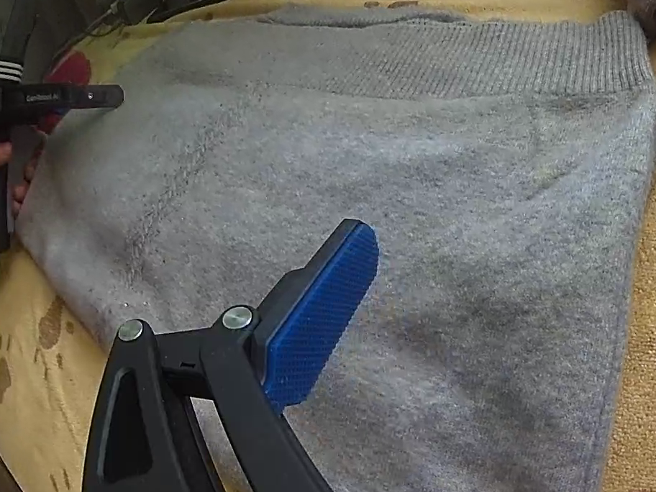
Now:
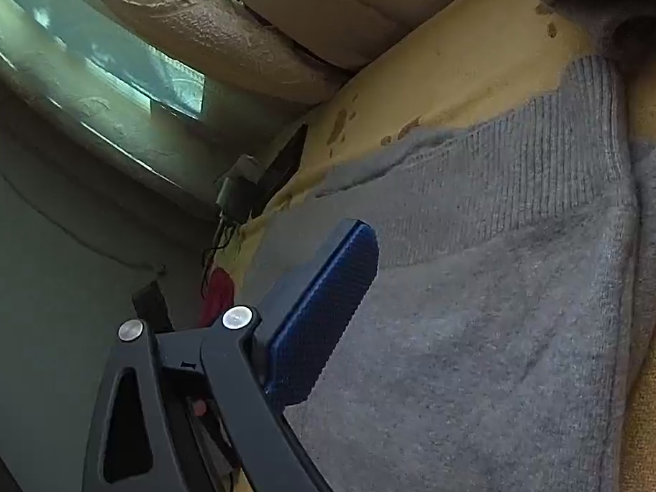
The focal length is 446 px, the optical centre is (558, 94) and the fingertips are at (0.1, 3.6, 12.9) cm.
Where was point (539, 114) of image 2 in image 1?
[570, 32]
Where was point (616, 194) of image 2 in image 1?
[649, 90]
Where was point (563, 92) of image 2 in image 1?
[598, 27]
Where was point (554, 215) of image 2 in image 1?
[580, 93]
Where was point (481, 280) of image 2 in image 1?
[489, 120]
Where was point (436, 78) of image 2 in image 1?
out of view
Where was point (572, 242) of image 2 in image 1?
[592, 115]
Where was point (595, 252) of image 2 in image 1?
[622, 121]
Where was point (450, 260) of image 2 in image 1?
[447, 102]
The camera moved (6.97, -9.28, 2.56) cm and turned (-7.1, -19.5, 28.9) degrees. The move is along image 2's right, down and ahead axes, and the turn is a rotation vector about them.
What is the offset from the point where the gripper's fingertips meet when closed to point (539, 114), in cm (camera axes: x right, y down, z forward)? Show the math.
In image 1: (570, 32)
Lens distortion: small
With the camera's turn undone = (570, 32) rotated by (7.1, 19.5, -28.9) degrees = (675, -67)
Parallax in y = -67 − 114 = -181 px
Pixels from centre = -67 − 94 = -161 px
Depth = (focal length × move down − pixels from centre × move ahead) / parallax = (446 × (-9.28) − (-161) × 2.56) / (-181) = (-4138.88 − (-412.16)) / (-181) = -3726.72 / (-181) = 20.6 cm
Right of the camera = (x − centre x) × depth / focal length = (539 − 558) × 20.6 / 446 = -0.9 cm
Down from the camera = (y − centre y) × depth / focal length = (114 − 94) × 20.6 / 446 = 0.9 cm
From the fingertips = (right, down, depth) − fingertips = (-0.9, 0.9, 20.6) − (0.1, 3.6, 12.9) = (-1.0, -2.7, 7.7) cm
If I closed now, would that point be between the fingertips? no
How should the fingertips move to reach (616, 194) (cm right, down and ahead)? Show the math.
In image 1: (649, 90)
Lens distortion: small
With the camera's turn undone = (649, 90) rotated by (7.1, 19.5, -28.9) degrees = (791, -60)
Parallax in y = -60 − 194 = -254 px
Pixels from centre = -60 − 94 = -154 px
Depth = (focal length × move down − pixels from centre × move ahead) / parallax = (446 × (-9.28) − (-154) × 2.56) / (-254) = (-4138.88 − (-394.24)) / (-254) = -3744.64 / (-254) = 14.7 cm
Right of the camera = (x − centre x) × depth / focal length = (616 − 558) × 14.7 / 446 = 1.9 cm
Down from the camera = (y − centre y) × depth / focal length = (194 − 94) × 14.7 / 446 = 3.3 cm
From the fingertips = (right, down, depth) − fingertips = (1.9, 3.3, 14.7) − (0.1, 3.6, 12.9) = (1.8, -0.3, 1.8) cm
If I closed now, would that point be between the fingertips? no
